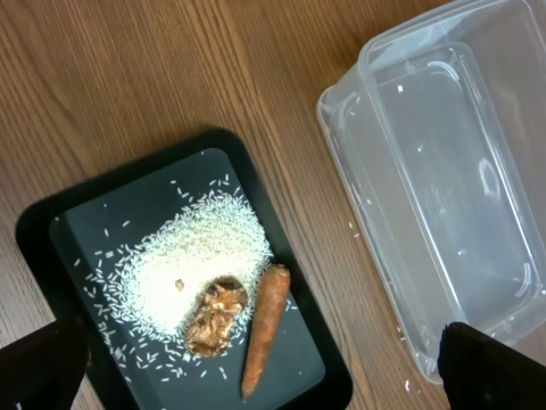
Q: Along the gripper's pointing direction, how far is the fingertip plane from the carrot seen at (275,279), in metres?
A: 0.193 m
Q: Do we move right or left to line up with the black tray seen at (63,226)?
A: left
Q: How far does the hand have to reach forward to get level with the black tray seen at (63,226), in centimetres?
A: 19.9 cm
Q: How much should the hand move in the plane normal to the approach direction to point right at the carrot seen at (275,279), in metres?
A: 0.009 m to the right; 0.129 m down
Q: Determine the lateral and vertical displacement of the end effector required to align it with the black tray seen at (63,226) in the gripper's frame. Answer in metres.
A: 0.170 m to the left; 0.079 m down
